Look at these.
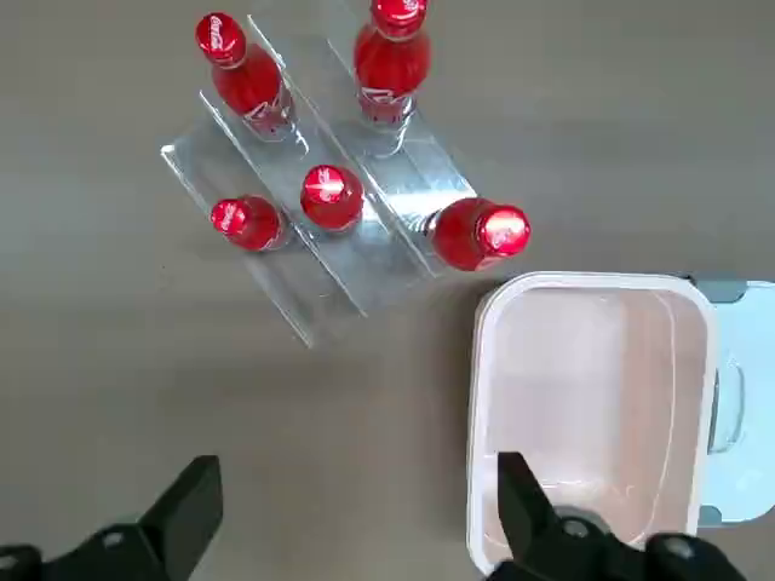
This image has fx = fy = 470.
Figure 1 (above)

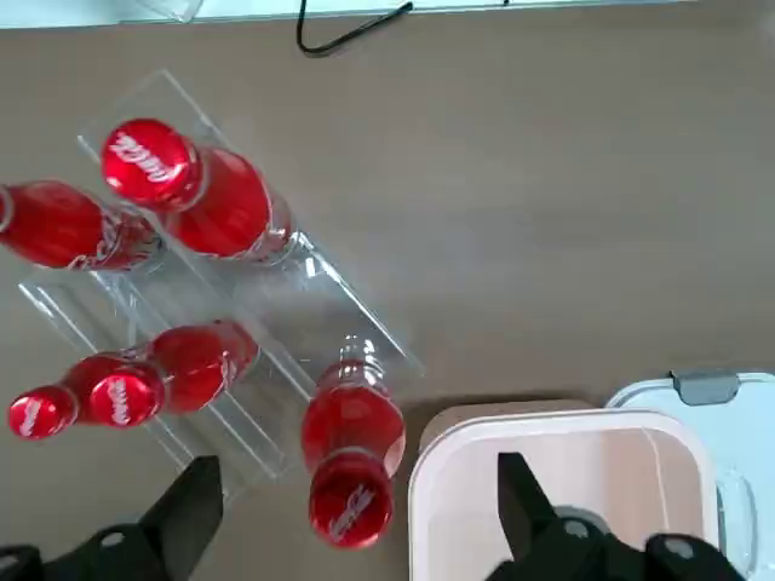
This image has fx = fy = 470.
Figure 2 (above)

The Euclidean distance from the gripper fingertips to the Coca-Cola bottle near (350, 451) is 18 mm.
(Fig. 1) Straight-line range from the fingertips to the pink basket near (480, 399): 317 mm.
